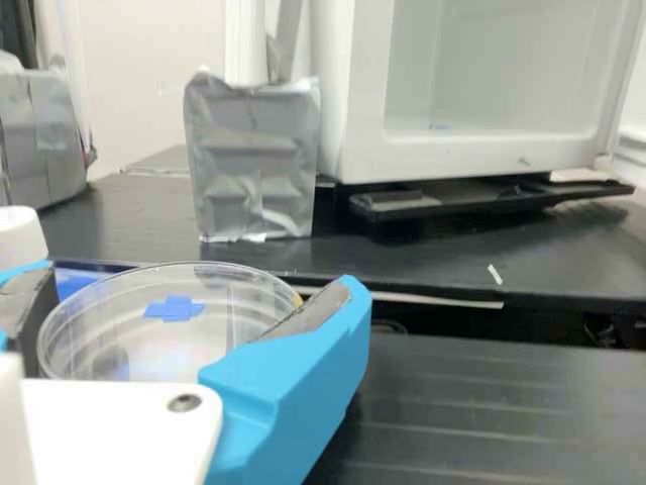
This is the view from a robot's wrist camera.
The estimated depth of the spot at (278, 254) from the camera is 31.2cm.
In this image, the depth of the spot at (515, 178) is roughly 45.5cm.
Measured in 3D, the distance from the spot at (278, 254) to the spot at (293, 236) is 3.2cm.
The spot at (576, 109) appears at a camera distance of 46.6cm.
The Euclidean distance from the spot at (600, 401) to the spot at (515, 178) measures 32.5cm.
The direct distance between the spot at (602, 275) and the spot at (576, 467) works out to 18.5cm.
